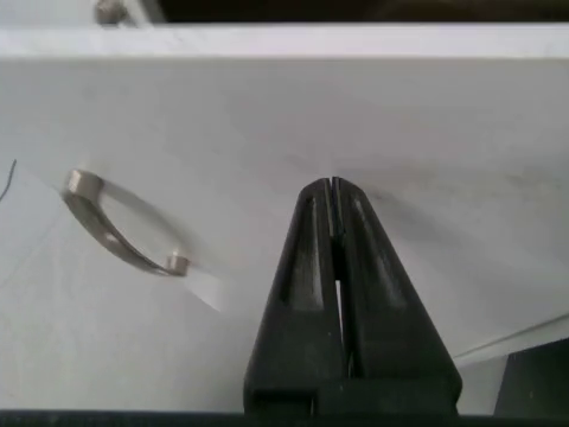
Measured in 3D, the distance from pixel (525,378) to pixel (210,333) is 66.5 centimetres.
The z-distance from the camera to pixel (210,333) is 90.8 centimetres.
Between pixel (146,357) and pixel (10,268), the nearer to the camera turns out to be pixel (146,357).
